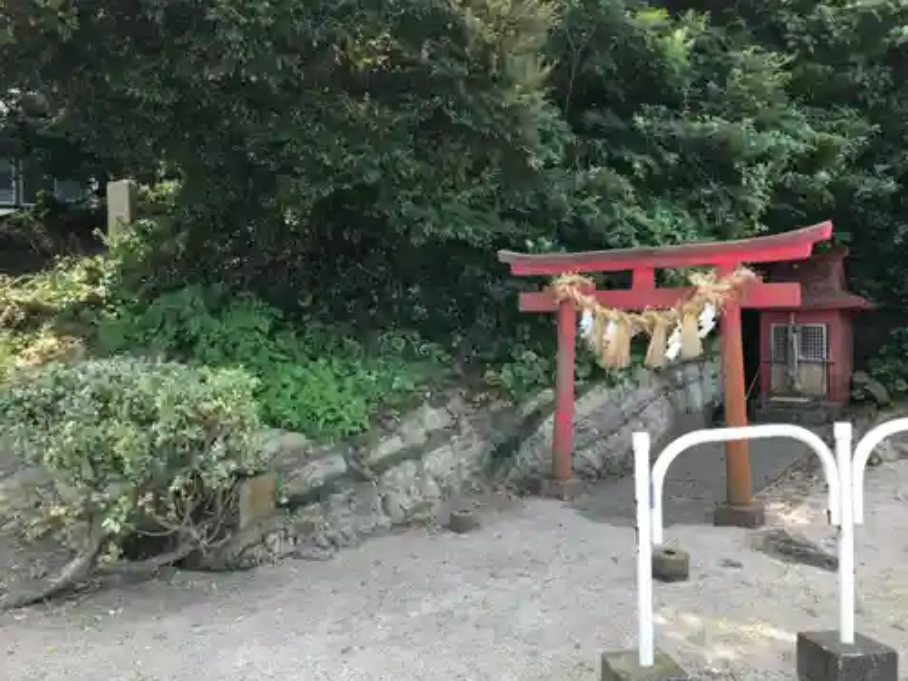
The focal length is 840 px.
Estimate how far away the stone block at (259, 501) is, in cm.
520.7
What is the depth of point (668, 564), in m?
4.99
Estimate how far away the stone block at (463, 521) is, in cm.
611.7
